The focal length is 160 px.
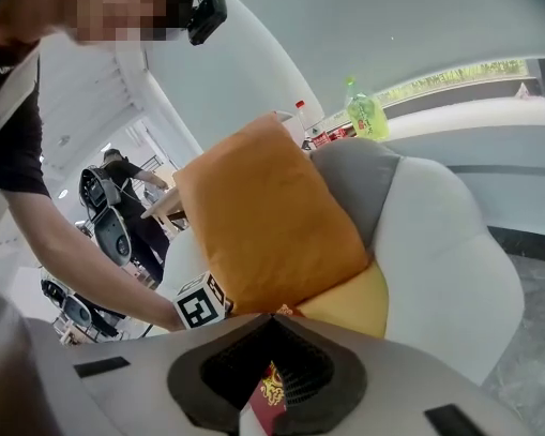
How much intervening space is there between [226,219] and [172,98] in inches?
87.82

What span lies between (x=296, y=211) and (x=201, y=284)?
221mm

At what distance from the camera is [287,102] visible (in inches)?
32.09

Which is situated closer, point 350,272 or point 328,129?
point 350,272

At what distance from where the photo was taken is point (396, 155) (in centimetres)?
32.3

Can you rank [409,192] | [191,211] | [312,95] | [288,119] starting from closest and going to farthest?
1. [409,192]
2. [191,211]
3. [312,95]
4. [288,119]

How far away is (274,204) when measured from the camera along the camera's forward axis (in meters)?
0.337

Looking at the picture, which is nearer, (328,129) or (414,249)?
(414,249)

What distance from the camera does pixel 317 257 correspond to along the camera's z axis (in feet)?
1.068

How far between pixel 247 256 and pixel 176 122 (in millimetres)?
2341

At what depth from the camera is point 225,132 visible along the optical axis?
1.436 metres

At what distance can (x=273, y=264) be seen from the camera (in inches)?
13.47

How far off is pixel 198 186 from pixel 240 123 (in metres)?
1.062

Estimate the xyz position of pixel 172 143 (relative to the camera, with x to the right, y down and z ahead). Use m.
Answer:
(-1.682, -1.300, 2.402)

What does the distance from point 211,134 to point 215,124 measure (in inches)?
8.68

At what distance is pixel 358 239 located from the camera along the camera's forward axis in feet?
1.046

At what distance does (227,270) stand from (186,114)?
210.4 centimetres

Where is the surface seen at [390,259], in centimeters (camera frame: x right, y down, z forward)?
(22.4, 7.6, 26.0)

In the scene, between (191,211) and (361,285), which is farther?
(191,211)

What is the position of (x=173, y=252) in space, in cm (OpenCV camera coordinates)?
(-32.7, 10.9, 48.0)

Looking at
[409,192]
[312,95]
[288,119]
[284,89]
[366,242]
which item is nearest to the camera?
[409,192]

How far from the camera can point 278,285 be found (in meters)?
0.344

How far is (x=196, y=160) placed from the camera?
44.0 cm
